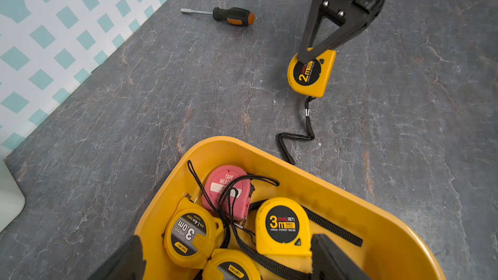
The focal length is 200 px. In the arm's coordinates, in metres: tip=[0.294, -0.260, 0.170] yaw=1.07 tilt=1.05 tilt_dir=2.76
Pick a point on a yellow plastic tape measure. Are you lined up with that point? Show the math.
Yellow plastic tape measure: at (230, 269)
Going straight down, the gripper lands at: (249, 259)
Offset right in the picture: about -0.019 m
Offset up in the picture: about -0.007 m
Picture right, in the arm's axes = (cos(yaw), sin(yaw)) = (cos(1.07), sin(1.07)) = (0.480, 0.877)
Picture up, in the arm's axes = (-sin(yaw), cos(yaw)) = (-0.877, 0.480)
Move = offset right * picture right + offset up * picture up = -0.019 * (0.480, 0.877) + (-0.007) * (-0.877, 0.480) = (-0.003, -0.020) m
Goal = tip + move = (0.294, -0.260) + (-0.003, -0.020) = (0.291, -0.280) m
Distance to move = sqrt((-0.003)^2 + (-0.020)^2) = 0.02022 m
Lined up (within 0.02 m)? 0.02022 >= 0.02, so no
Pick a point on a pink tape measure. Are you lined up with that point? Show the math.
Pink tape measure: at (226, 173)
Going straight down, the gripper lands at: (249, 259)
Offset right in the picture: about -0.024 m
Offset up in the picture: about 0.088 m
Picture right, in the arm's axes = (cos(yaw), sin(yaw)) = (cos(1.07), sin(1.07)) = (0.480, 0.877)
Picture up, in the arm's axes = (-sin(yaw), cos(yaw)) = (-0.877, 0.480)
Move = offset right * picture right + offset up * picture up = -0.024 * (0.480, 0.877) + 0.088 * (-0.877, 0.480) = (-0.089, 0.021) m
Goal = tip + move = (0.294, -0.260) + (-0.089, 0.021) = (0.205, -0.239) m
Distance to move = sqrt((-0.089)^2 + 0.021^2) = 0.091 m
Lined up (within 0.02 m)? 0.091 >= 0.02, so no
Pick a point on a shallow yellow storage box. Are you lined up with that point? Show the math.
Shallow yellow storage box: at (395, 257)
Going straight down, the gripper lands at: (249, 259)
Offset right in the picture: about 0.128 m
Offset up in the picture: about 0.001 m
Picture right, in the arm's axes = (cos(yaw), sin(yaw)) = (cos(1.07), sin(1.07)) = (0.480, 0.877)
Picture up, in the arm's axes = (-sin(yaw), cos(yaw)) = (-0.877, 0.480)
Move = offset right * picture right + offset up * picture up = 0.128 * (0.480, 0.877) + 0.001 * (-0.877, 0.480) = (0.061, 0.113) m
Goal = tip + move = (0.294, -0.260) + (0.061, 0.113) = (0.355, -0.147) m
Distance to move = sqrt(0.061^2 + 0.113^2) = 0.128 m
Lined up (within 0.02 m)? 0.128 >= 0.02, so no
